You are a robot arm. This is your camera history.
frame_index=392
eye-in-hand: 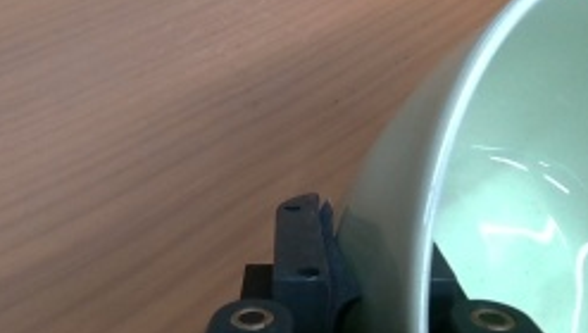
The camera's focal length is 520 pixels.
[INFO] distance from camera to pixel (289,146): 14cm
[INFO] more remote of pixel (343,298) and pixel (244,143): Pixel (244,143)
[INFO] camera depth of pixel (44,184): 12cm
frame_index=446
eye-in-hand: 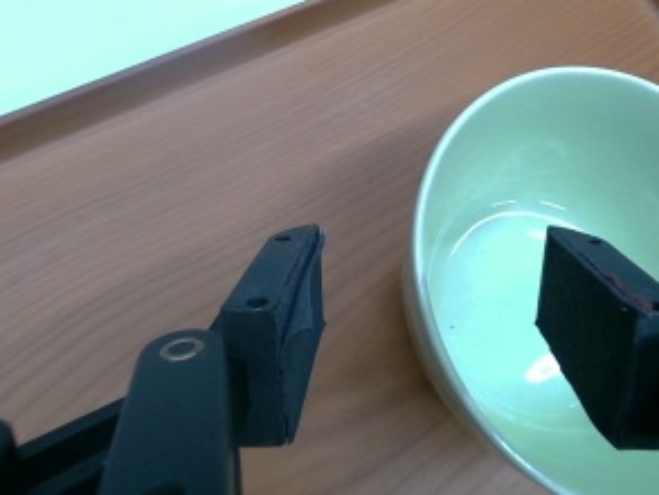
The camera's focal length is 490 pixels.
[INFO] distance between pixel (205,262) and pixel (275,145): 5cm
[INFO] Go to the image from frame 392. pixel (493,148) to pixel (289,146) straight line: 5cm
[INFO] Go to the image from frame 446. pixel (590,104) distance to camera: 14cm
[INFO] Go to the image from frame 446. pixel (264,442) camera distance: 8cm
